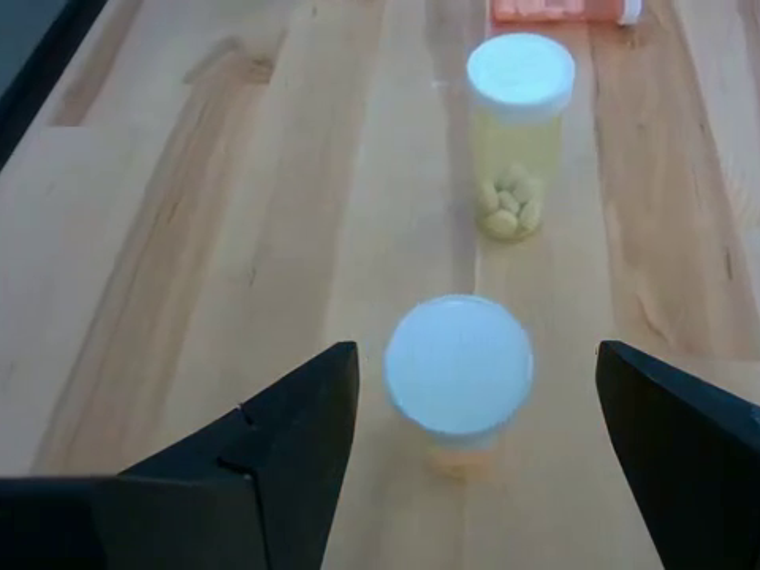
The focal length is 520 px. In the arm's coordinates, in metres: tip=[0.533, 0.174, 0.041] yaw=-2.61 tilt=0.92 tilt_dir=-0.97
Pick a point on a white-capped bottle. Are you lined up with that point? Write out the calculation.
White-capped bottle: pixel (458, 369)
Going straight down, the gripper lands at: (491, 366)
Gap right in the image ≈ -0.007 m
Gap up in the image ≈ -0.008 m
Image right, in the arm's axes = (cos(yaw), sin(yaw)) = (cos(-2.61), sin(-2.61)) = (-0.862, -0.507)
Image up, in the arm's axes = (-sin(yaw), cos(yaw)) = (0.507, -0.862)
Move = gap right * image right + gap up * image up = -0.007 * (-0.862, -0.507) + (-0.008) * (0.507, -0.862) = (0.002, 0.010) m
New position = tip + move = (0.533, 0.174) + (0.002, 0.010) = (0.535, 0.184) m
Distance to move = sqrt(0.002^2 + 0.010^2) = 0.010 m
Lined up (within 0.02 m)? 0.010 < 0.02, so yes
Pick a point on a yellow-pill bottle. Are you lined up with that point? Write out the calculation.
Yellow-pill bottle: pixel (520, 117)
Going straight down, the gripper lands at: (491, 366)
Gap right in the image ≈ 0.010 m
Gap up in the image ≈ 0.060 m
Image right, in the arm's axes = (cos(yaw), sin(yaw)) = (cos(-2.61), sin(-2.61)) = (-0.862, -0.507)
Image up, in the arm's axes = (-sin(yaw), cos(yaw)) = (0.507, -0.862)
Move = gap right * image right + gap up * image up = 0.010 * (-0.862, -0.507) + 0.060 * (0.507, -0.862) = (0.022, -0.057) m
New position = tip + move = (0.533, 0.174) + (0.022, -0.057) = (0.555, 0.117) m
Distance to move = sqrt(0.022^2 + (-0.057)^2) = 0.061 m
Lined up (within 0.02 m)? 0.061 >= 0.02, so no
